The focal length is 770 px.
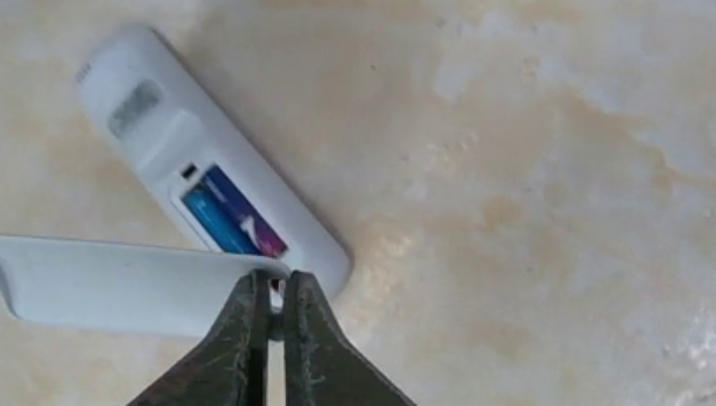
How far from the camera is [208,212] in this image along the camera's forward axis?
0.299m

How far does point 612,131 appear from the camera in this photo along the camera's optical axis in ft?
0.949

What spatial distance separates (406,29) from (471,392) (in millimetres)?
144

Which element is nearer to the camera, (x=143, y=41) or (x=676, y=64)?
(x=676, y=64)

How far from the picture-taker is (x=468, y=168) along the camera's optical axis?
0.300 metres

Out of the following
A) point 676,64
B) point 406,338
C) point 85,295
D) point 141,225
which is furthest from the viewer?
point 141,225

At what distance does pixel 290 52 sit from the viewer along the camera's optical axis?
0.312 m

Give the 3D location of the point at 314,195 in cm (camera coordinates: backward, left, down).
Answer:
(-31.2, 1.8, -0.3)

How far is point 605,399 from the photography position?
29.3cm

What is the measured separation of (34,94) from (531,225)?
22.4cm

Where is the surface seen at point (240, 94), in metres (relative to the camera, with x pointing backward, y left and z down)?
(-0.317, 0.050, -0.046)

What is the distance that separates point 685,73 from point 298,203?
0.152 meters

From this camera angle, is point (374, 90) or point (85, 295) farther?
point (374, 90)

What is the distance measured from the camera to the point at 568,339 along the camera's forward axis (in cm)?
29.5

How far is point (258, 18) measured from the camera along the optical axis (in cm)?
31.4

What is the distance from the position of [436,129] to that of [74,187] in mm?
162

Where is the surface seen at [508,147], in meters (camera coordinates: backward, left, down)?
(-0.296, -0.057, -0.021)

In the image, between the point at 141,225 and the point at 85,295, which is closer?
the point at 85,295

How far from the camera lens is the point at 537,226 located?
0.295 m

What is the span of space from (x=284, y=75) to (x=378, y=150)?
5.0 centimetres

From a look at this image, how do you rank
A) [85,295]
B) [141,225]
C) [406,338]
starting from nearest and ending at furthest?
[85,295] → [406,338] → [141,225]

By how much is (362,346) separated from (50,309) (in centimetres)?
17.5

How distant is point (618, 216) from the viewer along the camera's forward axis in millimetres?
290
